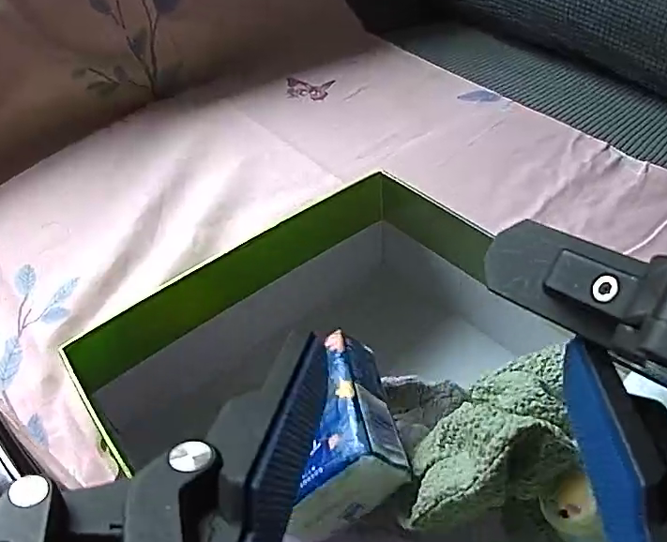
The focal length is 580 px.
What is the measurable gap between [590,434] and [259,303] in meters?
0.229

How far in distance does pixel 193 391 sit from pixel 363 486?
0.458ft

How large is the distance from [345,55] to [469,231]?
0.394m

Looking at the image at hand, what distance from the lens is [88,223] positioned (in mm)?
409

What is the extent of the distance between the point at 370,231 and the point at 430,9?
511 mm

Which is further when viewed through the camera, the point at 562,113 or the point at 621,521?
the point at 562,113

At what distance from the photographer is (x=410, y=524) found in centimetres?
17.8

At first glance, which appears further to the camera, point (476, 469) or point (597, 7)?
point (597, 7)

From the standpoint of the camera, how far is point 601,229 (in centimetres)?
38.5

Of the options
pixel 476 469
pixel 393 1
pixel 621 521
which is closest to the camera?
pixel 621 521

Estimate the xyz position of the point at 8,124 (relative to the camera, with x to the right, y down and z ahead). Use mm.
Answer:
(-314, -124, 471)

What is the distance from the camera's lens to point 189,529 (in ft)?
0.242

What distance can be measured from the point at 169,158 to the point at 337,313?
220 millimetres

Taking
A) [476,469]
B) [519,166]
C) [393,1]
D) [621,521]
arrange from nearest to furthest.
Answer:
[621,521], [476,469], [519,166], [393,1]

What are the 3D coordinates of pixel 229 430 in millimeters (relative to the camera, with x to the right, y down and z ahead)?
(-18, 27, 93)

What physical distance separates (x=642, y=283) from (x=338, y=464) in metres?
0.127

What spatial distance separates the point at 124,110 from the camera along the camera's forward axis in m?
0.526

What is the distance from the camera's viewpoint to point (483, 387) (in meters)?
0.207

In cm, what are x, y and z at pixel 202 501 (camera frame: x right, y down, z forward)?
(-2.1, 3.5, 8.1)

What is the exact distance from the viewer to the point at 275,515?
0.086 metres

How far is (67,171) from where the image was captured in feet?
1.514

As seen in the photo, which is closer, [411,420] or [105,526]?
[105,526]

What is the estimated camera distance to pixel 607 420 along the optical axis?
0.279ft
